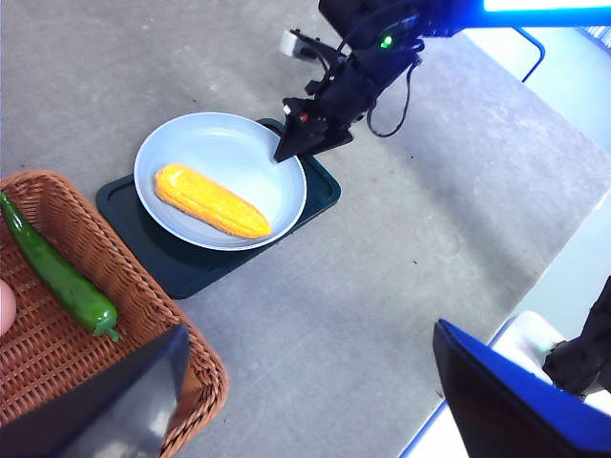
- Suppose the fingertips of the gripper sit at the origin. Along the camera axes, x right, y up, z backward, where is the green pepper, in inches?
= (-7.9, -1.5, -10.4)
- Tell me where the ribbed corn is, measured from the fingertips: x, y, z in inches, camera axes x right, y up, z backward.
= (-5.9, 3.1, -14.6)
